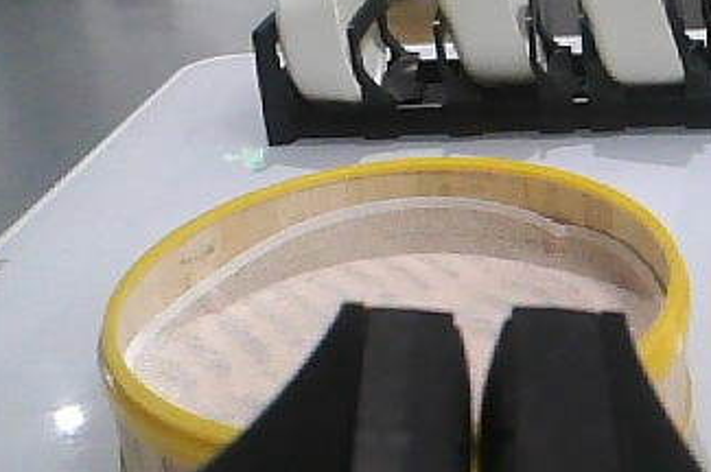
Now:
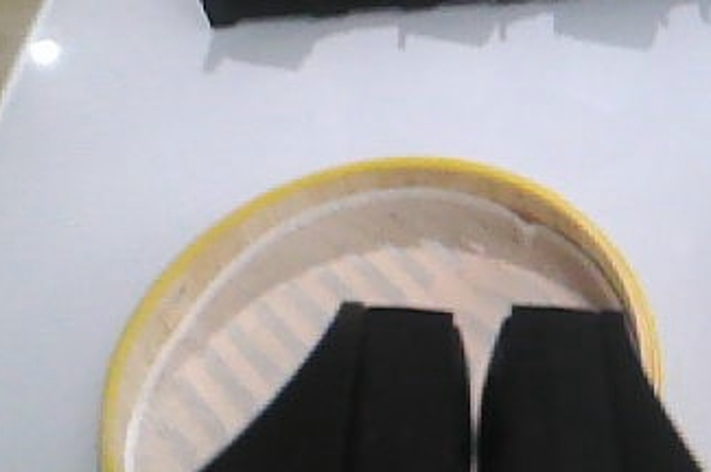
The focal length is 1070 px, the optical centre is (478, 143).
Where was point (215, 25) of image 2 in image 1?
[273, 143]
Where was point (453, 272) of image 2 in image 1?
[482, 273]
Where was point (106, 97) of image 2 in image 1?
[159, 182]
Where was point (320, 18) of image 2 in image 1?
[371, 140]
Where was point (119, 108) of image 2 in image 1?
[169, 189]
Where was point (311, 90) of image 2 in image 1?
hidden
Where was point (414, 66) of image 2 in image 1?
hidden
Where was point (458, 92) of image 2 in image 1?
hidden
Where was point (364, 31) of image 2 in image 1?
[411, 150]
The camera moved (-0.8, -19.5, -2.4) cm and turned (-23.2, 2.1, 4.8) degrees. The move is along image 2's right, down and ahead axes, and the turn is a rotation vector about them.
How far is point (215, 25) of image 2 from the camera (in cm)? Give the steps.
Same point in image 1: (273, 143)
Lens distortion: small
Without the rotation = (273, 143) rotated by (23.2, -2.1, -4.8) degrees = (194, -295)
Shift in y = -295 - 25 = -320 px
Pixels from centre = -295 - 143 = -438 px
Depth = (focal length * move down - pixels from centre * move ahead) / shift = (1070 * (-19.5) - (-438) * (-2.4)) / (-320) = (-20865 - 1051.2) / (-320) = -21916.2 / (-320) = 68.5 cm
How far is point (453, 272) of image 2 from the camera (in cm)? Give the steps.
Same point in image 1: (482, 273)
Lens distortion: small
Without the rotation = (482, 273) rotated by (23.2, -2.1, -4.8) degrees = (434, -168)
Shift in y = -168 - 272 = -440 px
Pixels from centre = -168 - 143 = -311 px
Depth = (focal length * move down - pixels from centre * move ahead) / shift = (1070 * (-19.5) - (-311) * (-2.4)) / (-440) = (-20865 - 746.4) / (-440) = -21611.4 / (-440) = 49.1 cm
